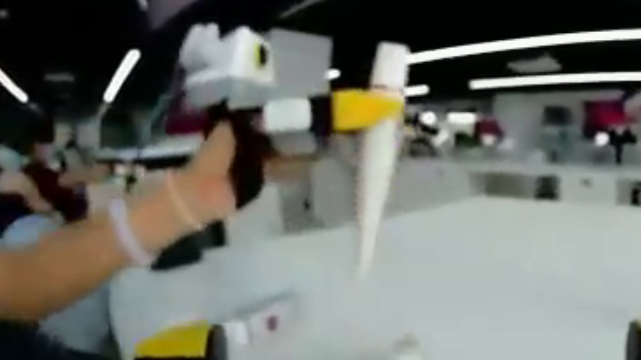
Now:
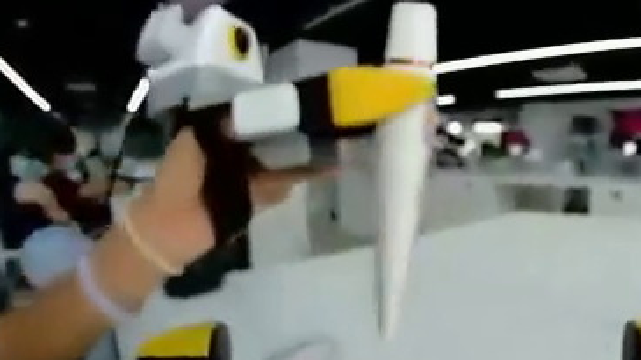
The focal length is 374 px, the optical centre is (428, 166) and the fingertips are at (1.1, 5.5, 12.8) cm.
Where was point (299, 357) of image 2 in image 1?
[269, 309]
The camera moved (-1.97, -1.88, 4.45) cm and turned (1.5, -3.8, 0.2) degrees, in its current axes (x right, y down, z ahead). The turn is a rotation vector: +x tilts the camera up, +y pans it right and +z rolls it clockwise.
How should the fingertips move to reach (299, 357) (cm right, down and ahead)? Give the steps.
Same point in image 1: (269, 309)
Lens distortion: too large to triangulate
Depth by eye ~ 26.9 cm
Right of the camera ~ -10.7 cm
Down from the camera ~ 15.9 cm
From the fingertips = (right, down, depth) - fingertips = (-10.7, 15.9, 26.9) - (1.1, 5.5, 12.8) = (-11.8, 10.4, 14.1) cm
Between the fingers? no
